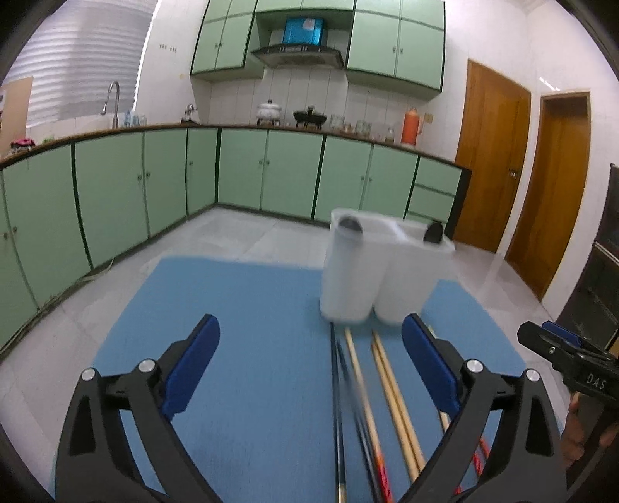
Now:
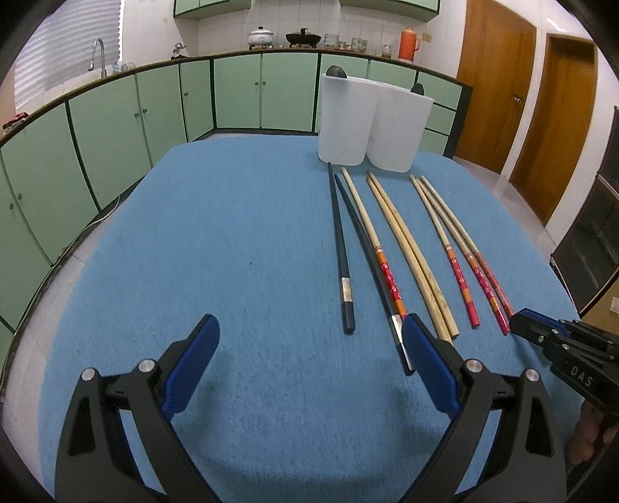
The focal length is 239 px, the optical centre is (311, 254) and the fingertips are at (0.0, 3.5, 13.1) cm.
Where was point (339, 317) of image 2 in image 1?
out of view
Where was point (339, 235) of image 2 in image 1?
[338, 437]
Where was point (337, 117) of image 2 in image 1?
[347, 275]
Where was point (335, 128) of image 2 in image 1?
[343, 285]
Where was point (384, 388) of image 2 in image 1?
out of view
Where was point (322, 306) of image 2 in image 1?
out of view
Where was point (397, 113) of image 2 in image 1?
[409, 269]
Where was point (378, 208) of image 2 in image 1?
[380, 388]
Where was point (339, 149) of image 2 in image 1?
[344, 307]
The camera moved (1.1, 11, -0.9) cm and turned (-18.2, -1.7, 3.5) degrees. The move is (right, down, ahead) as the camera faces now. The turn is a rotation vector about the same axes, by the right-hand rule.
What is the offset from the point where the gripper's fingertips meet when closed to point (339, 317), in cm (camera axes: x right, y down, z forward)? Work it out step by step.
Match in image 1: out of view, so can't triangulate
Depth ≈ 15.2 cm
Right of the camera = (x - centre x) * depth / focal length = (339 - 311) * 15.2 / 239 = 1.8 cm
Down from the camera = (y - centre y) * depth / focal length = (317 - 254) * 15.2 / 239 = 4.0 cm
From the fingertips = (right, down, depth) - fingertips = (1.8, 4.0, 15.2) - (0.0, 3.5, 13.1) = (1.8, 0.5, 2.1) cm
Between the fingers? no
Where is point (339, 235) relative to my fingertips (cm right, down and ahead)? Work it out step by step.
Match in image 1: (338, 437)
Lens distortion: too large to triangulate
Depth ≈ 20.5 cm
Right of the camera = (x - centre x) * depth / focal length = (339 - 311) * 20.5 / 239 = 2.4 cm
Down from the camera = (y - centre y) * depth / focal length = (235 - 254) * 20.5 / 239 = -1.6 cm
From the fingertips = (right, down, depth) - fingertips = (2.4, -1.6, 20.5) - (0.0, 3.5, 13.1) = (2.4, -5.1, 7.4) cm
Between the fingers? no
